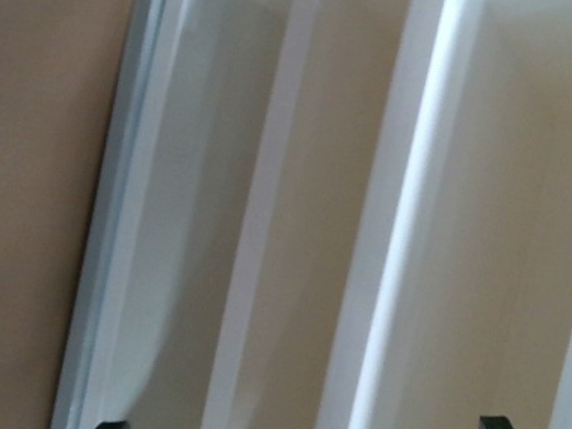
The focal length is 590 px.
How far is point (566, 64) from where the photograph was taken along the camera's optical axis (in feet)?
0.927

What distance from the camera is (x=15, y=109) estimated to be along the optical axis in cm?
23.9

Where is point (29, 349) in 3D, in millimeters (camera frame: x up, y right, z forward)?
(-60, -113, 272)

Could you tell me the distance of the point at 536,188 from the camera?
15.38 inches

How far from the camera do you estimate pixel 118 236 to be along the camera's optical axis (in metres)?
0.273

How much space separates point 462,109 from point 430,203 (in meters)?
0.041

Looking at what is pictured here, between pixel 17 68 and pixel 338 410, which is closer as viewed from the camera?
pixel 338 410

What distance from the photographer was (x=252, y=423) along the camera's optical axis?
259 mm

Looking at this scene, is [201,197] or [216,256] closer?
[201,197]

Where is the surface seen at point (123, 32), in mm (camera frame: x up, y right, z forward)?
(82, -73, 272)

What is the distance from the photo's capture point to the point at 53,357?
285mm

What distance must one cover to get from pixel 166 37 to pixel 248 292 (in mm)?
119

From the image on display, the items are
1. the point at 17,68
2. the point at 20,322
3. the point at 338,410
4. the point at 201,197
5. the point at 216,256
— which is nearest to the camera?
the point at 338,410

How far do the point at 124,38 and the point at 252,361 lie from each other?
0.511 ft

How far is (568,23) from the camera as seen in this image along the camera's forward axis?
22.1cm

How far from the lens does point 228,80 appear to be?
0.299m

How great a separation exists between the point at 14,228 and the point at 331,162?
0.135 m

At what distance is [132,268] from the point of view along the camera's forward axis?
0.901 feet

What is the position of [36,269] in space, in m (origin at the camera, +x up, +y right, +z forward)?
(-0.024, -0.107, 0.265)

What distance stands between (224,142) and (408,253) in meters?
0.138

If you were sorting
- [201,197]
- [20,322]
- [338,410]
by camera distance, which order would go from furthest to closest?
1. [201,197]
2. [20,322]
3. [338,410]

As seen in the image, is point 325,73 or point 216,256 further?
point 216,256

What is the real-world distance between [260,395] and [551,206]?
0.258 metres
